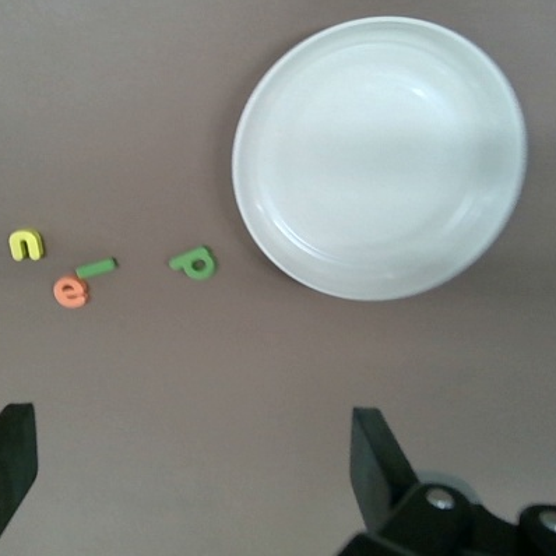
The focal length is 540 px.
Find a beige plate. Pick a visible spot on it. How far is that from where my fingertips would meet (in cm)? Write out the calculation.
Where the fingertips would meet: at (198, 419), depth ~ 16.4 cm
Beige plate: at (380, 158), depth ~ 39.2 cm
Forward = object depth - fingertip depth = 39.2 - 16.4 = 22.8 cm
Right of the fingertips ~ 11.7 cm
Down from the fingertips ~ -10.6 cm
Straight-line distance = sqrt(forward**2 + right**2 + down**2) = sqrt(22.8**2 + 11.7**2 + (-10.6)**2) = 27.7 cm
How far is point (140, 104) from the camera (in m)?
0.395
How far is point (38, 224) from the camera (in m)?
0.429
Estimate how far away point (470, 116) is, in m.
0.373
